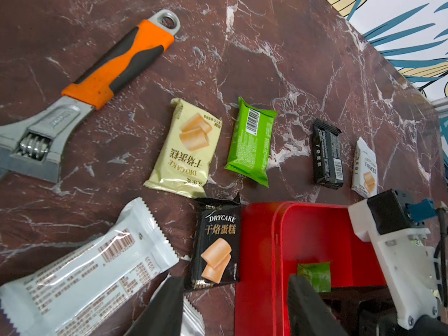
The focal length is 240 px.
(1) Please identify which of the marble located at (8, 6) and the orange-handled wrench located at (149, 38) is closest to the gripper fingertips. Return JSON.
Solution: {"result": "orange-handled wrench"}
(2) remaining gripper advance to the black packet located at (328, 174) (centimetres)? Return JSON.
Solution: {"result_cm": 20}
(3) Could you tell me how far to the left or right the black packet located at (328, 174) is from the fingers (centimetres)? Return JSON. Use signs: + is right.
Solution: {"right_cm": 12}
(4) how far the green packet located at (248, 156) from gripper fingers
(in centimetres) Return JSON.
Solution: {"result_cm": 16}
